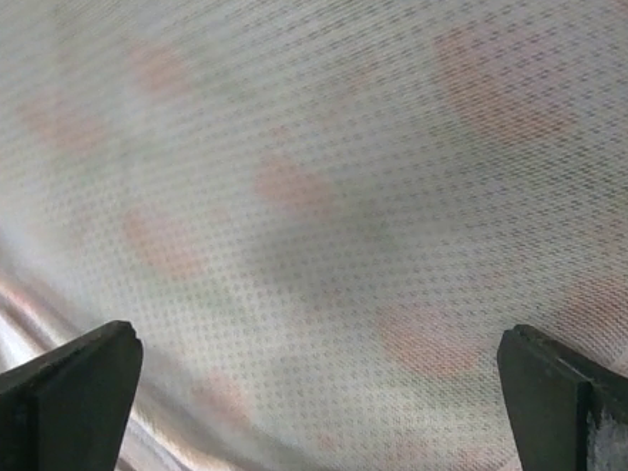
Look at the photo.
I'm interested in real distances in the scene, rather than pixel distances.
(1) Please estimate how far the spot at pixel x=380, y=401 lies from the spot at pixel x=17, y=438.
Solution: 9.6 cm.
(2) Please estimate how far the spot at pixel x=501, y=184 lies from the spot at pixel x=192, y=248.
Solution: 9.2 cm.
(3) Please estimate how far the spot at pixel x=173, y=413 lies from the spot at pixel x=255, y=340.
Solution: 3.8 cm.
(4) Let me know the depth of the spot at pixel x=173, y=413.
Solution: 19.2 cm.
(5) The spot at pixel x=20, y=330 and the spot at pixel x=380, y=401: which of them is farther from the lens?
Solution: The spot at pixel x=20, y=330.
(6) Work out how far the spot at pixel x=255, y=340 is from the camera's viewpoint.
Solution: 18.1 cm.
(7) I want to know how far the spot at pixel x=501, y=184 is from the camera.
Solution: 14.8 cm.
